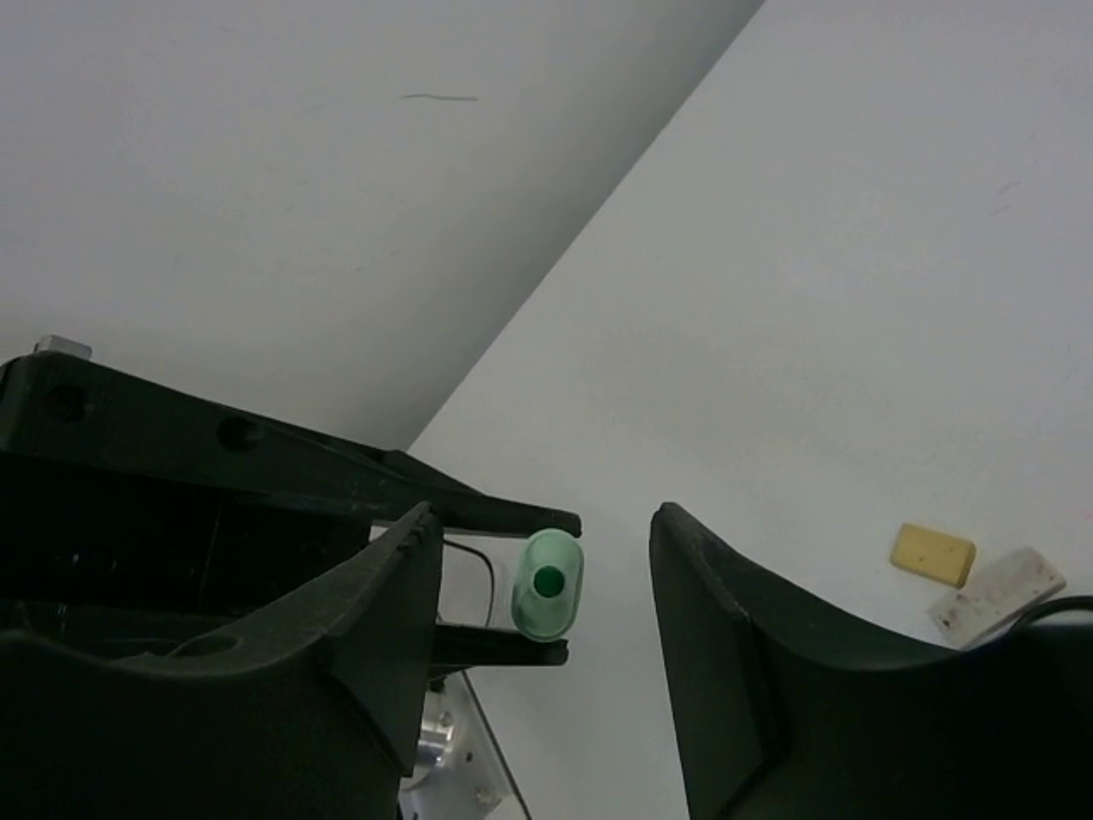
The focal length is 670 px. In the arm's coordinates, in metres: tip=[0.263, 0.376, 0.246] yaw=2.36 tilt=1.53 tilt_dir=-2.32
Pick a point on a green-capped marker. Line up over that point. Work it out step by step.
Green-capped marker: at (552, 564)
Where the gripper would land: (546, 520)
Gap right in the image ≈ 0.004 m
Gap up in the image ≈ -0.013 m
Image right, in the arm's axes = (cos(yaw), sin(yaw)) = (cos(2.36), sin(2.36)) = (-0.710, 0.704)
Image up, in the arm's axes = (-sin(yaw), cos(yaw)) = (-0.704, -0.710)
Move = gap right * image right + gap up * image up = 0.004 * (-0.710, 0.704) + (-0.013) * (-0.704, -0.710) = (0.006, 0.012) m
Target = tip + move = (0.263, 0.376) + (0.006, 0.012) = (0.269, 0.388) m
Distance to move = sqrt(0.006^2 + 0.012^2) = 0.013 m
Lined up already (within 0.02 m)? 0.013 < 0.02, so yes
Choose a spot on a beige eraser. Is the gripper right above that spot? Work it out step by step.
Beige eraser: at (940, 556)
Where the gripper would land: (546, 520)
Gap right in the image ≈ 0.041 m
Gap up in the image ≈ 0.070 m (measured in the arm's xy plane; from this camera angle, the point appears below the landing spot)
Image right, in the arm's axes = (cos(yaw), sin(yaw)) = (cos(2.36), sin(2.36)) = (-0.710, 0.704)
Image up, in the arm's axes = (-sin(yaw), cos(yaw)) = (-0.704, -0.710)
Move = gap right * image right + gap up * image up = 0.041 * (-0.710, 0.704) + 0.070 * (-0.704, -0.710) = (-0.078, -0.021) m
Target = tip + move = (0.263, 0.376) + (-0.078, -0.021) = (0.185, 0.355) m
Distance to move = sqrt((-0.078)^2 + (-0.021)^2) = 0.081 m
Lined up (within 0.02 m)? 0.081 >= 0.02, so no
